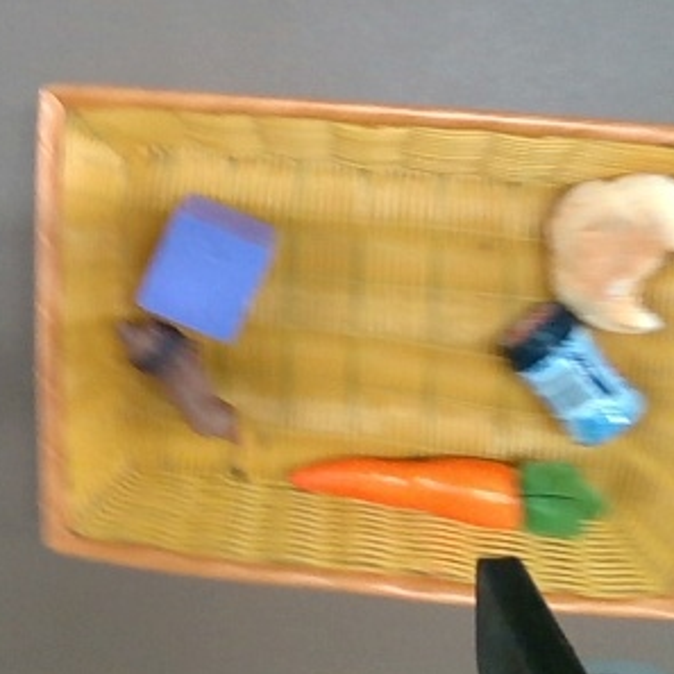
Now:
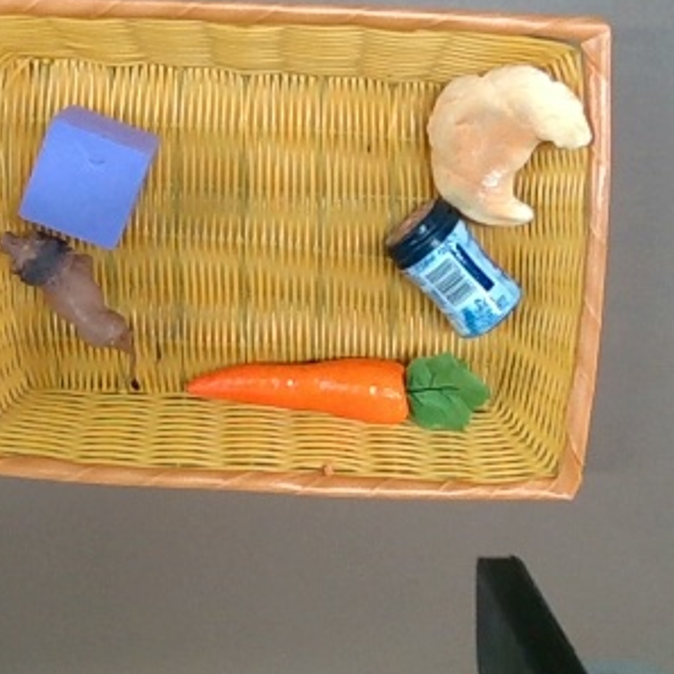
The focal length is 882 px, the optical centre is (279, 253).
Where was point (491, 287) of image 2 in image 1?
[610, 395]
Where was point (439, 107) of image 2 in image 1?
[563, 211]
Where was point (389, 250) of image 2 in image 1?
[503, 350]
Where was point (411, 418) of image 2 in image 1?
[521, 524]
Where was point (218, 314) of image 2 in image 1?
[326, 406]
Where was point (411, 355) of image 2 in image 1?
[522, 458]
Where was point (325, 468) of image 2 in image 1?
[430, 572]
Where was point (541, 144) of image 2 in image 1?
[669, 254]
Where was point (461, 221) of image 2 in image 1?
[581, 326]
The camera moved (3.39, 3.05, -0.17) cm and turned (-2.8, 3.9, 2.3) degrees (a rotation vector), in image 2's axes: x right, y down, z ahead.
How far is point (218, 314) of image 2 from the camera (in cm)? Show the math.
In image 1: (326, 406)
Lens distortion: small
Without the rotation = (326, 406) rotated by (2.8, -3.9, -2.3) degrees = (271, 361)
Parallax in x = 271 - 218 = 53 px
Pixels from centre = 271 - 279 = -8 px
Depth = (focal length × move right - pixels from centre × move ahead) / parallax = (882 × 3.39 - (-8) × (-0.17)) / 53 = (2989.98 - 1.36) / 53 = 2988.62 / 53 = 56.4 cm
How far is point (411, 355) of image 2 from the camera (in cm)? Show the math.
In image 1: (522, 458)
Lens distortion: small
Without the rotation = (522, 458) rotated by (2.8, -3.9, -2.3) degrees = (463, 402)
Parallax in x = 463 - 411 = 52 px
Pixels from centre = 463 - 279 = 184 px
Depth = (focal length × move right - pixels from centre × move ahead) / parallax = (882 × 3.39 - 184 × (-0.17)) / 52 = (2989.98 - (-31.28)) / 52 = 3021.26 / 52 = 58.1 cm
